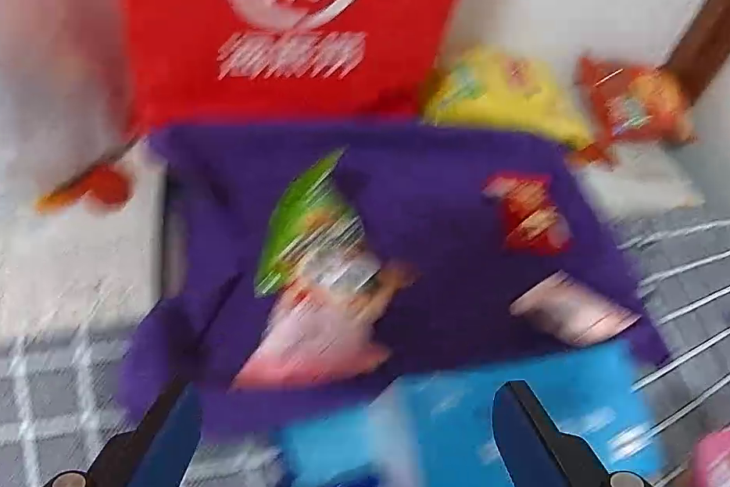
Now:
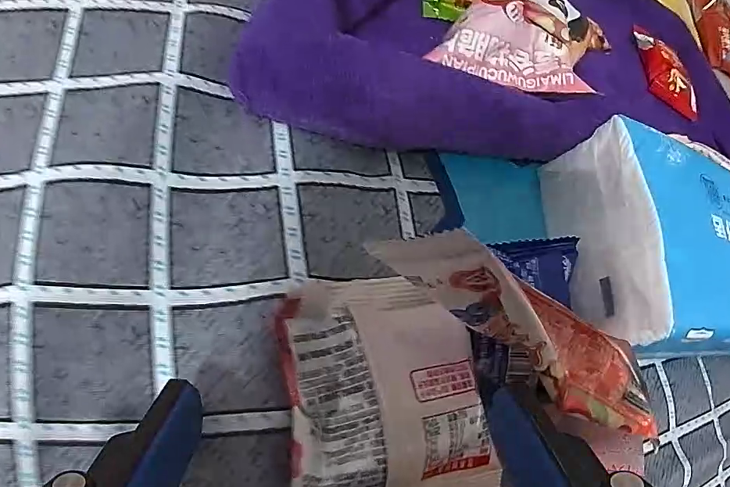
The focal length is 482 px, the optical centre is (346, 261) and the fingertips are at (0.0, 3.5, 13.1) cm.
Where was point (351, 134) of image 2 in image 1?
[212, 433]
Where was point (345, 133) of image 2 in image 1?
[203, 439]
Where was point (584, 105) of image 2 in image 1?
[374, 371]
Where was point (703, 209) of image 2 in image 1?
[470, 444]
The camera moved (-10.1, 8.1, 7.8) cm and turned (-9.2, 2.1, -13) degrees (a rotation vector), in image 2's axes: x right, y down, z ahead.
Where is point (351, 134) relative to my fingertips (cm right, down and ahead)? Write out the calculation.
In image 1: (212, 433)
Lens distortion: too large to triangulate
Depth ≈ 16.7 cm
Right of the camera = (x - centre x) * depth / focal length = (351 - 346) * 16.7 / 482 = 0.2 cm
Down from the camera = (y - centre y) * depth / focal length = (134 - 261) * 16.7 / 482 = -4.4 cm
From the fingertips = (right, down, depth) - fingertips = (0.2, -4.4, 16.7) - (0.0, 3.5, 13.1) = (0.2, -7.9, 3.6) cm
Between the fingers? no
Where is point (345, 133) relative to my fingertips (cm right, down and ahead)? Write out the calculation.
In image 1: (203, 439)
Lens distortion: too large to triangulate
Depth ≈ 16.6 cm
Right of the camera = (x - centre x) * depth / focal length = (345 - 346) * 16.6 / 482 = 0.0 cm
Down from the camera = (y - centre y) * depth / focal length = (133 - 261) * 16.6 / 482 = -4.4 cm
From the fingertips = (right, down, depth) - fingertips = (0.0, -4.4, 16.6) - (0.0, 3.5, 13.1) = (0.0, -7.9, 3.5) cm
Between the fingers? no
